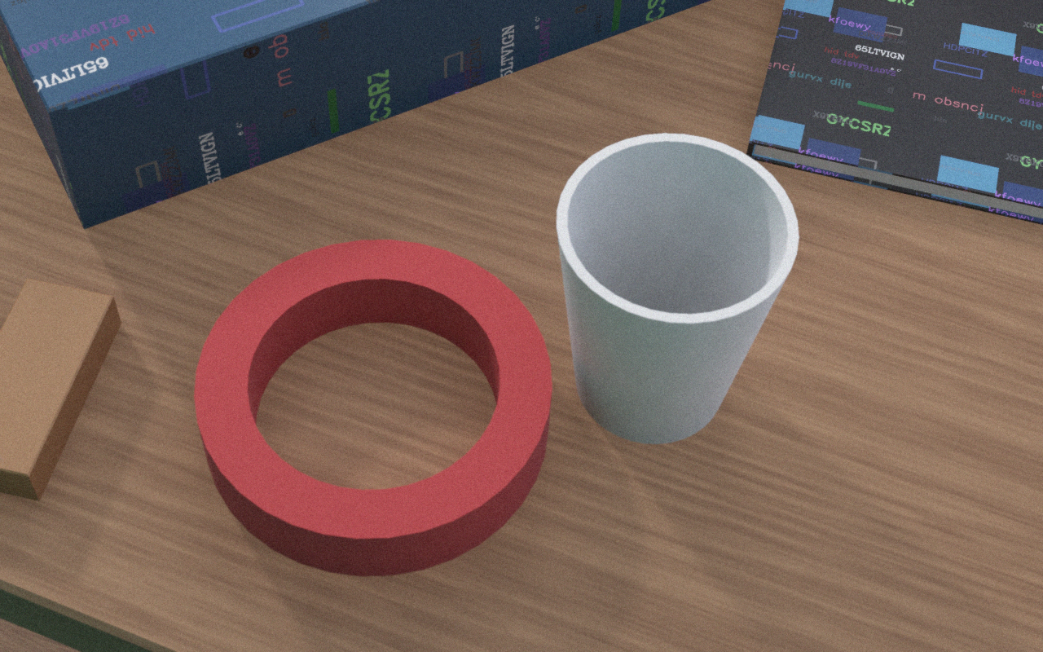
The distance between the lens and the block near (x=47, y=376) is 19.2 inches.
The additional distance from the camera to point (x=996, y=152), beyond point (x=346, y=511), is 4.2 inches.
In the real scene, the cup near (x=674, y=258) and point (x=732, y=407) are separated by 2.0 inches, point to point.
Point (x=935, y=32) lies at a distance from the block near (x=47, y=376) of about 13.5 inches.
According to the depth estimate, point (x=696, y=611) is 18.4 inches from the camera.
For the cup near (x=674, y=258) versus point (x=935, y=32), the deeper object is point (x=935, y=32).
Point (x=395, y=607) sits 18.3 inches from the camera.
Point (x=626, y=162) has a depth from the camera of 18.4 inches.
